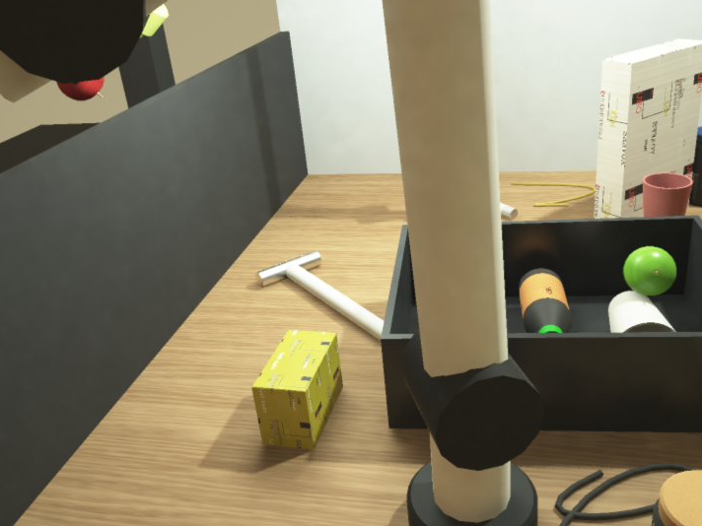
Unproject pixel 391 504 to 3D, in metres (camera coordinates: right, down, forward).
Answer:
(0.040, 0.238, 0.691)

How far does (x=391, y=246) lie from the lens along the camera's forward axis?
122.5 cm

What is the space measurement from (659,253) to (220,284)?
0.669 m

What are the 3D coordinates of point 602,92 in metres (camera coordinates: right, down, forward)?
(0.398, -0.270, 1.099)

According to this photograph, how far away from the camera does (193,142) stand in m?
1.076

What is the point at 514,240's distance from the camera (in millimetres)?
982

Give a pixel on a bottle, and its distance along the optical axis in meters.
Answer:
(543,302), 0.885 meters

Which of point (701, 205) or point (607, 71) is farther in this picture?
point (701, 205)

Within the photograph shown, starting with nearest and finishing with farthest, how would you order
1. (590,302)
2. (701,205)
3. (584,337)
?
(584,337), (590,302), (701,205)

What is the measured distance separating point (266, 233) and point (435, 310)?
2.742 feet

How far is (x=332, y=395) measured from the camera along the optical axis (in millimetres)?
831

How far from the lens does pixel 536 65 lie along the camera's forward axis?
139.6 centimetres

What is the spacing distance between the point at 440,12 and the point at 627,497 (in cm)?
49.5

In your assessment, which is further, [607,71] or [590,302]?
[607,71]

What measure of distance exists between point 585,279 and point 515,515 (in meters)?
0.465

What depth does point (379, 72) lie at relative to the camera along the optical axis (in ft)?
4.843

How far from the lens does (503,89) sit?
1.432 m

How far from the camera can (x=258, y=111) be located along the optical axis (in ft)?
4.349
